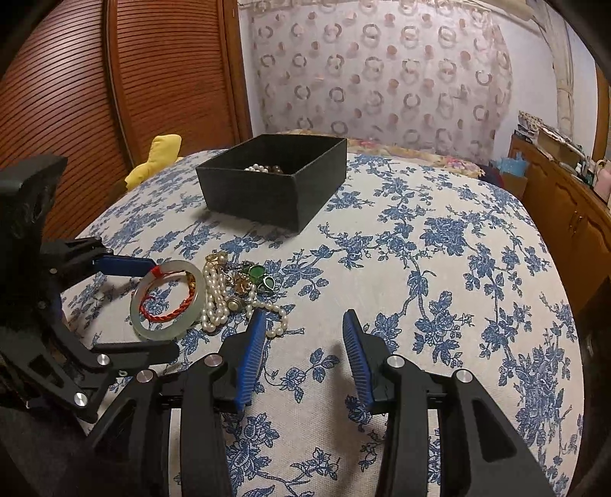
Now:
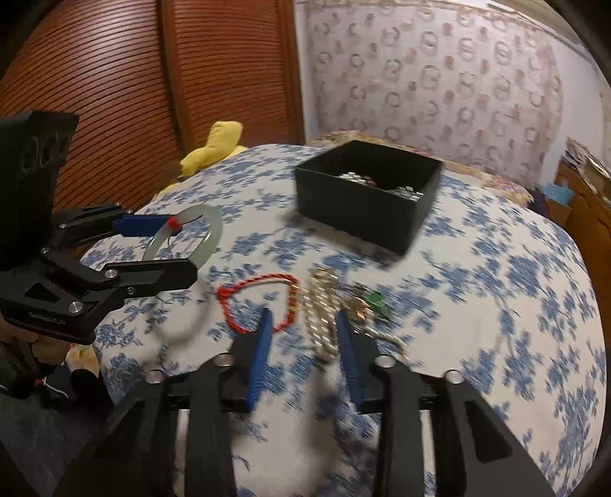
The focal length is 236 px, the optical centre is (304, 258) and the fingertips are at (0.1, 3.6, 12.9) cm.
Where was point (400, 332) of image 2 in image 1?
[282, 301]
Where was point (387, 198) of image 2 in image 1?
[273, 179]
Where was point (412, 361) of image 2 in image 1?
[294, 329]
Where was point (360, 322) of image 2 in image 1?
[243, 295]
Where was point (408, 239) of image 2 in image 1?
[298, 214]
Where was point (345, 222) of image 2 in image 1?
[243, 209]
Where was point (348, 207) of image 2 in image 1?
[241, 195]
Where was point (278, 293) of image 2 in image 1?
[180, 280]
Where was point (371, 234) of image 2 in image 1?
[266, 216]
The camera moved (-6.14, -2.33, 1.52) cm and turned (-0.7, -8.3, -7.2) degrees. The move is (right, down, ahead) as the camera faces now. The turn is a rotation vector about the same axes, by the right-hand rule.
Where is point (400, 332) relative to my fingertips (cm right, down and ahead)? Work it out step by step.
In image 1: (282, 301)
Lens distortion: too large to triangulate
Depth by eye ~ 14.7 cm
Right of the camera ~ 6.6 cm
Down from the camera ~ 5.1 cm
From the fingertips = (right, down, depth) - fingertips = (6.6, 5.1, 14.7) - (0.1, 3.6, 12.9) = (6.5, 1.5, 1.8) cm
Between the fingers? no
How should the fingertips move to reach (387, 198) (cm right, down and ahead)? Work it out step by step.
In image 1: (273, 179)
Lens distortion: too large to triangulate
Depth by eye ~ 17.5 cm
Right of the camera ~ 6.6 cm
Down from the camera ~ -4.7 cm
From the fingertips = (right, down, depth) - fingertips = (6.6, -4.7, 17.5) - (0.1, 3.6, 12.9) = (6.5, -8.3, 4.6) cm
Between the fingers? no
